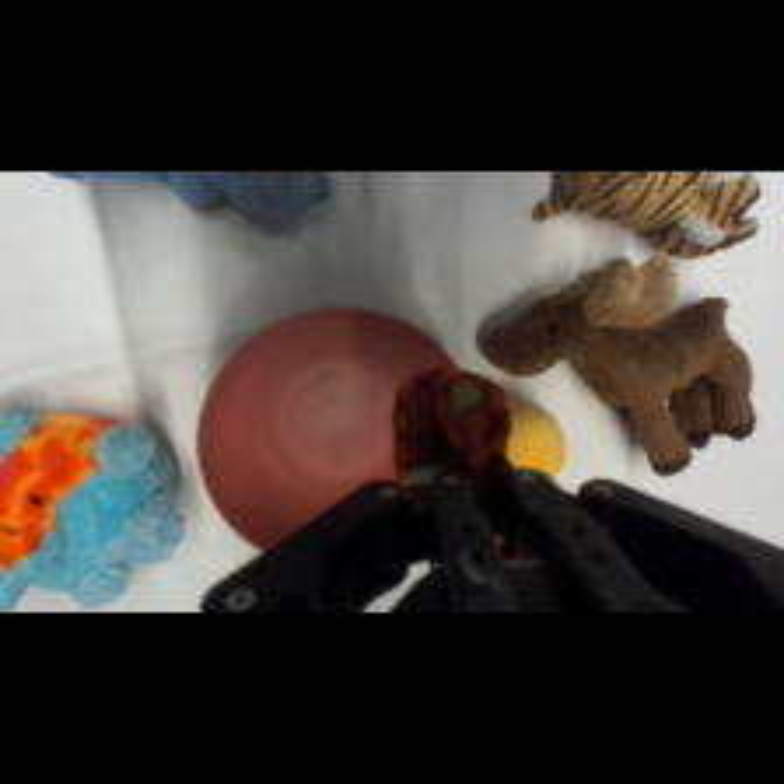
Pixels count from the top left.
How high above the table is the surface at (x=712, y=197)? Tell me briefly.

It's 51 mm up.

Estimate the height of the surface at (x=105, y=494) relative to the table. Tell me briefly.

Its height is 57 mm.

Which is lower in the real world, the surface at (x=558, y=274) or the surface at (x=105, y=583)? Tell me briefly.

It's the surface at (x=558, y=274).

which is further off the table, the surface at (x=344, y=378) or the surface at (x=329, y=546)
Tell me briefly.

It's the surface at (x=329, y=546).

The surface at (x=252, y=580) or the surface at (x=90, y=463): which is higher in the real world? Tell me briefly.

It's the surface at (x=252, y=580).

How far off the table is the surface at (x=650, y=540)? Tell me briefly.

Its height is 232 mm.

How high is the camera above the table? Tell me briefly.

It's 309 mm up.

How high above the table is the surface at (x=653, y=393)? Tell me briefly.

Its height is 50 mm.

